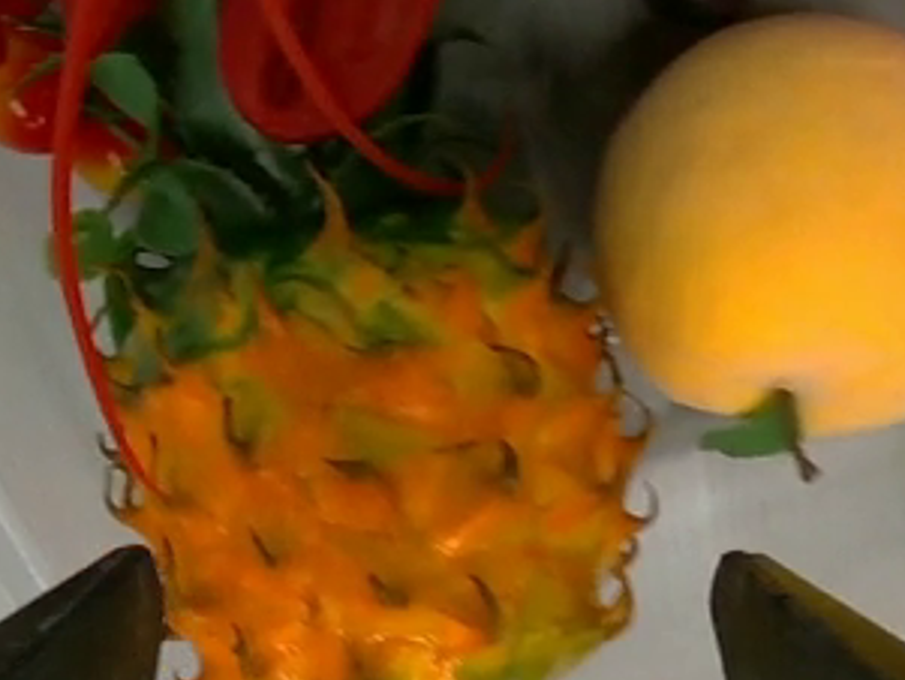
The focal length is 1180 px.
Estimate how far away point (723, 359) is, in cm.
20.7
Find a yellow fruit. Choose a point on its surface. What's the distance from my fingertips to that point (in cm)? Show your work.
Where the fingertips would meet: pixel (446, 587), depth ~ 14.9 cm
Yellow fruit: pixel (807, 227), depth ~ 19.4 cm
Forward = object depth - fingertip depth = 19.4 - 14.9 = 4.5 cm
Right of the fingertips ~ 5.9 cm
Down from the fingertips ~ -5.4 cm
Straight-line distance = sqrt(forward**2 + right**2 + down**2) = sqrt(4.5**2 + 5.9**2 + (-5.4)**2) = 9.2 cm
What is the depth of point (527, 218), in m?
0.221
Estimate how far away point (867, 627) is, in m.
0.117
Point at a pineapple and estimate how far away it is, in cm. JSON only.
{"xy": [386, 437], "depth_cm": 18.5}
